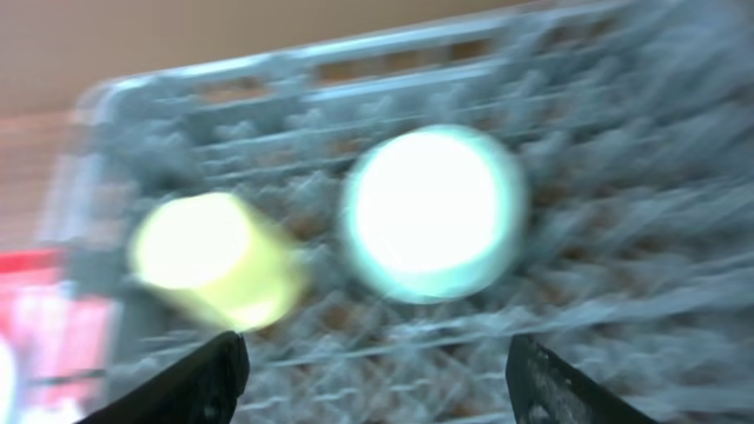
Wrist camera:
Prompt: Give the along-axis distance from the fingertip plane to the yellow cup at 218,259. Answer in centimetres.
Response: Roughly 10.5 centimetres ahead of the tips.

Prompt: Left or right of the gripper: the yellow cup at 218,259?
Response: From what I can see, left.

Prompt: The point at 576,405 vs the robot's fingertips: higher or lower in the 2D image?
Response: The point at 576,405 is lower in the 2D image.

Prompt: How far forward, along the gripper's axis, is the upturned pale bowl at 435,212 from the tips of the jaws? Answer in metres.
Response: That'd be 0.136 metres.

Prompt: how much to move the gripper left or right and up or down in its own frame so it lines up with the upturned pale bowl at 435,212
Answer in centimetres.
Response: Move the gripper 3.6 centimetres right and 2.5 centimetres down.

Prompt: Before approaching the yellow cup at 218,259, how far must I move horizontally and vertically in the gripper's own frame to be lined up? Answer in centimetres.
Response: To line the gripper up with the yellow cup at 218,259 in its own frame, it should move 8.5 centimetres left and 3.9 centimetres down.

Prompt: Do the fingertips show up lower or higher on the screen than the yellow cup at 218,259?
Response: The fingertips are lower in the picture.

